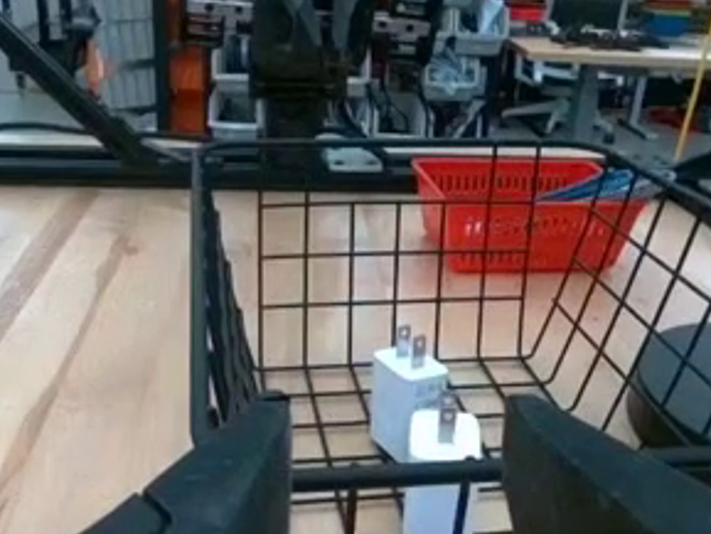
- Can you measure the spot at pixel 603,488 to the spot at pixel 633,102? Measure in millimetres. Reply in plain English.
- The distance is about 4622 mm.
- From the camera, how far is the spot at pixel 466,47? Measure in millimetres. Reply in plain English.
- 2366 mm, roughly.
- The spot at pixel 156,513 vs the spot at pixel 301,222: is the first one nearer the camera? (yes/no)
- Yes.
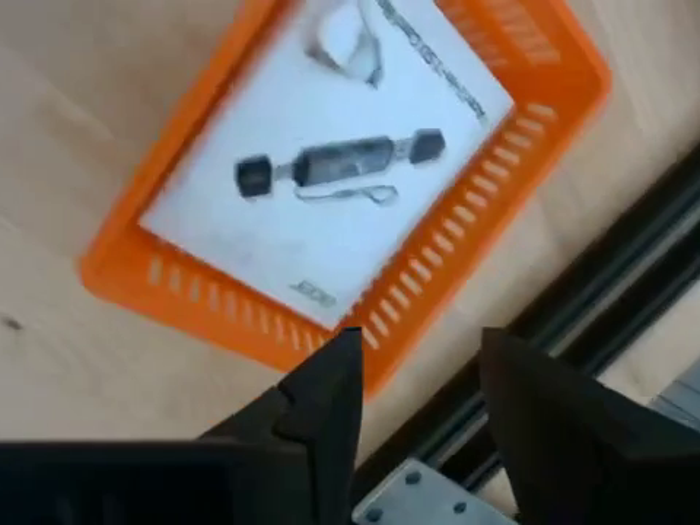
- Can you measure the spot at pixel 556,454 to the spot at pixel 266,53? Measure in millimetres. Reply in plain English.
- The distance is about 161 mm.
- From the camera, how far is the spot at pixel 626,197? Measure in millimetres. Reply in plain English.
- 270 mm, roughly.
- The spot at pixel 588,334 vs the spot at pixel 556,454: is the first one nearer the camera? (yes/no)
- No.
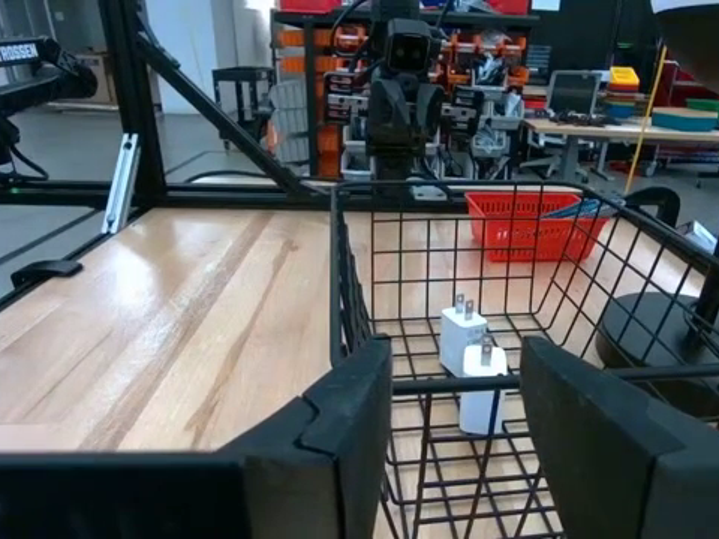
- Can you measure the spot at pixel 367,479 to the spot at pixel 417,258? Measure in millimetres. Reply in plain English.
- The distance is about 514 mm.
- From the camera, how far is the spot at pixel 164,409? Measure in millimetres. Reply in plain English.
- 347 mm, roughly.
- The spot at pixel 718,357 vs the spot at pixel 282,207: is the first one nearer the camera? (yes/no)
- Yes.
